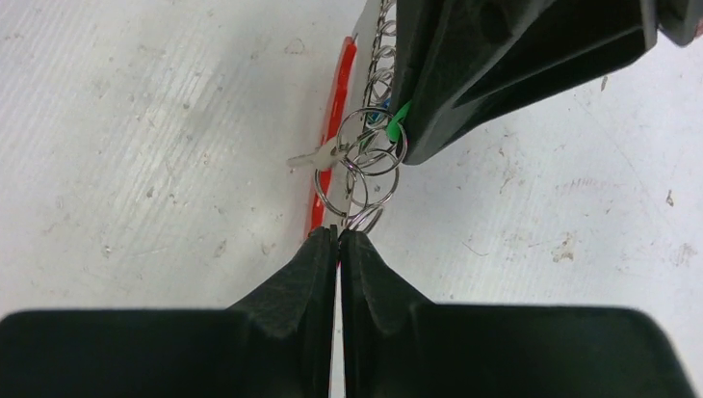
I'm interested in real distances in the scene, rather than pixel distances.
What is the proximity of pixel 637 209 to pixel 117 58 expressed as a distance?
33.4cm

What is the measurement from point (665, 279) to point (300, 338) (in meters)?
0.304

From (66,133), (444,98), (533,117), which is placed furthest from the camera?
(533,117)

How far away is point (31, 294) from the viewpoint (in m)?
0.196

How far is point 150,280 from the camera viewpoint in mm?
208

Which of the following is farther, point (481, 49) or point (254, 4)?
point (254, 4)

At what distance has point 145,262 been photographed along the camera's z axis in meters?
0.209

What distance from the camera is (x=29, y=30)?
210 millimetres

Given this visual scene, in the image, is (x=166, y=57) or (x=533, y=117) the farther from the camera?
(x=533, y=117)

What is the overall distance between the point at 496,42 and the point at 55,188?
21.5cm

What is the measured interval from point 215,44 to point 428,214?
15.5cm

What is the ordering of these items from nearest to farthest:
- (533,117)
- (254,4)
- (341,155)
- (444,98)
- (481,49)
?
(481,49)
(444,98)
(341,155)
(254,4)
(533,117)

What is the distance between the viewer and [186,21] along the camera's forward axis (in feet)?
0.753

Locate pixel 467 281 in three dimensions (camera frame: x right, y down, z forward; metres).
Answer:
(0.068, 0.049, 0.247)

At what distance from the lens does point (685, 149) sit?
0.979ft

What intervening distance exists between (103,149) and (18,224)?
2.04 inches

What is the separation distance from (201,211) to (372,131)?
117 mm

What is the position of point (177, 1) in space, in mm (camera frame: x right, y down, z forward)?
(-98, -111, 230)

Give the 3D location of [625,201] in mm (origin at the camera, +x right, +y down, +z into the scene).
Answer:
(184, 2, 281)

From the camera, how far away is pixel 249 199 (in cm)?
22.5

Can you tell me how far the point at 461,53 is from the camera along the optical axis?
93 millimetres

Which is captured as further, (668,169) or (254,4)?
(668,169)

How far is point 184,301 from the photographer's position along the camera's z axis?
0.691ft
